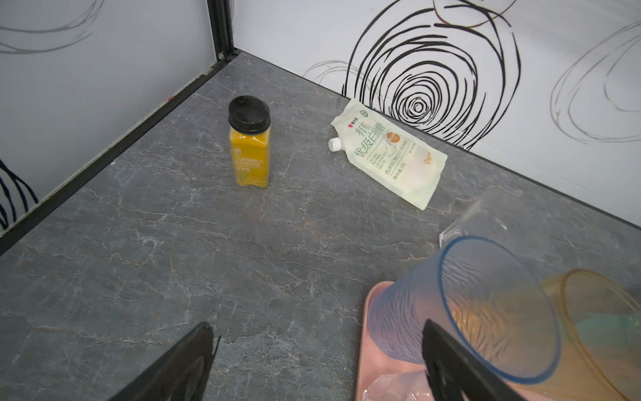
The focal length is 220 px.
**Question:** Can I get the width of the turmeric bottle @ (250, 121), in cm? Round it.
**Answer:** 4 centimetres.

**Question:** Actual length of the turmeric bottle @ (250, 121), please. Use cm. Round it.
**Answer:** 10 centimetres.

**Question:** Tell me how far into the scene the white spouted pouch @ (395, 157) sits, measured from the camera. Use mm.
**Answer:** 381 millimetres.

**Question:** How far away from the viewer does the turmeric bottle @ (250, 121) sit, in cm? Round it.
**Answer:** 23 centimetres.

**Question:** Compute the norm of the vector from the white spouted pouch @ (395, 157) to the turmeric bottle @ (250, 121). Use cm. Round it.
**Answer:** 25 centimetres.

